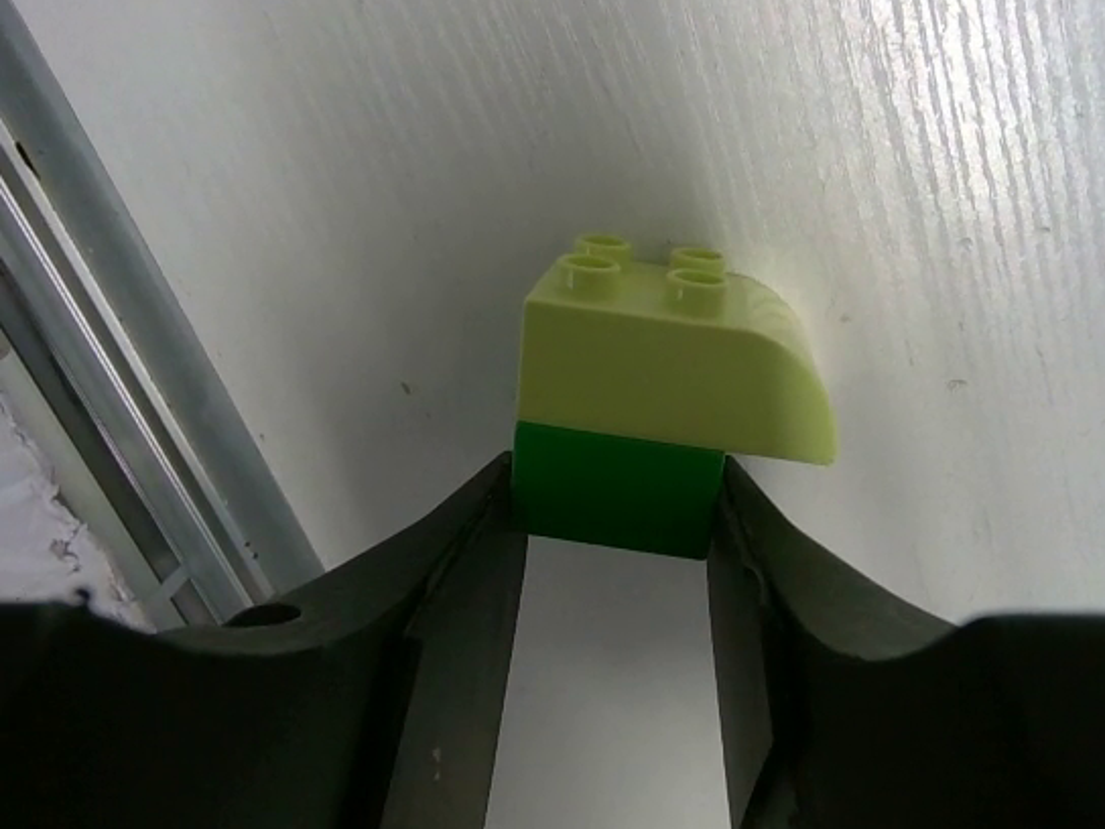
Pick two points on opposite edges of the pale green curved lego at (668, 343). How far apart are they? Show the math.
Real size ≈ 4.1 cm
Endpoints: (524, 322), (814, 365)
Size in the image = sqrt((814 - 524)^2 + (365 - 322)^2) = 293 px
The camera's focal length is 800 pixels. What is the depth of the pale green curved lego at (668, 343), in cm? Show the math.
Distance = focal length * real size / size in the image = 800 * 4.1 / 293 = 11.2 cm
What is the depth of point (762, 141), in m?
0.131
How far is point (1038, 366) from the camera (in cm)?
13.9
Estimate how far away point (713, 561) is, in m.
0.128
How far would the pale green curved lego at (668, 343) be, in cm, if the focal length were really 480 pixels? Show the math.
Distance = focal length * real size / size in the image = 480 * 4.1 / 293 = 6.7 cm
